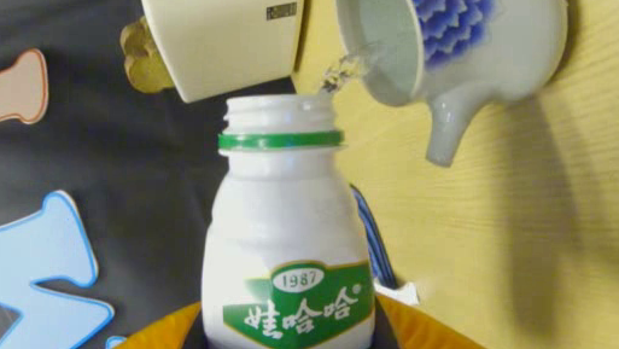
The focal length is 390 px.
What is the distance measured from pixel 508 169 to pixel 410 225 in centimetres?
16.5

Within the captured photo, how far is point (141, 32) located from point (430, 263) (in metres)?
0.417

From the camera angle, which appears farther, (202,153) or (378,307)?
(202,153)

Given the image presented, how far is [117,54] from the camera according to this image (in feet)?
1.823

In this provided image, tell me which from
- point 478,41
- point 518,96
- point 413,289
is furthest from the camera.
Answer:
point 413,289

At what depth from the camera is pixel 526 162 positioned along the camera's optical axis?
0.537ft

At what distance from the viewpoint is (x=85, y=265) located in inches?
19.55

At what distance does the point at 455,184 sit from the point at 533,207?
7.6 cm

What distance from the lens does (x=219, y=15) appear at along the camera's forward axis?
0.332m

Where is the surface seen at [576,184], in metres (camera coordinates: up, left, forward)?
(-0.008, -0.112, 0.134)

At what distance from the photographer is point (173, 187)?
1.779 feet

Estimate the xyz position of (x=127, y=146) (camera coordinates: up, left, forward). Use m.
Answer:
(0.044, 0.277, 0.538)

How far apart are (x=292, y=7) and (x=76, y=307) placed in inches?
22.22

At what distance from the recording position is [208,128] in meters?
0.563

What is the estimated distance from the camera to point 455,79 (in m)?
0.107

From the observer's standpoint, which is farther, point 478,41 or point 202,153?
point 202,153

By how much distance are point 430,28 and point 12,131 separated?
0.676 metres

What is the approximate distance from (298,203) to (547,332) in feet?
0.597

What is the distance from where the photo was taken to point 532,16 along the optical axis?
3.58 inches

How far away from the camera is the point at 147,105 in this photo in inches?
21.75

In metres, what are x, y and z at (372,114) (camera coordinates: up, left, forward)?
(0.060, -0.056, 0.336)

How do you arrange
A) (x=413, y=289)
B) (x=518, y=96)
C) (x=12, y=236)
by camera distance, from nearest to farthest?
(x=518, y=96)
(x=413, y=289)
(x=12, y=236)

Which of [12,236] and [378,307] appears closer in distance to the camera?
[378,307]
